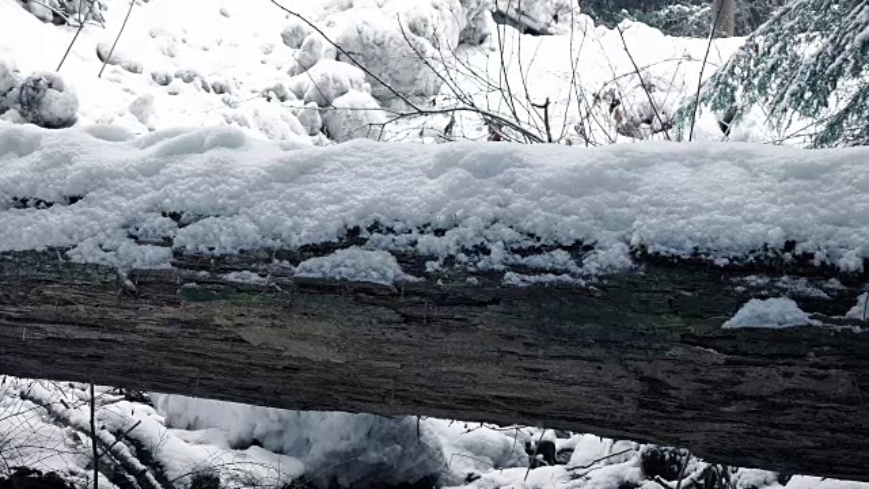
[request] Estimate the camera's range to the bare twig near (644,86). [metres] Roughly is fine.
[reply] 3.0 meters.
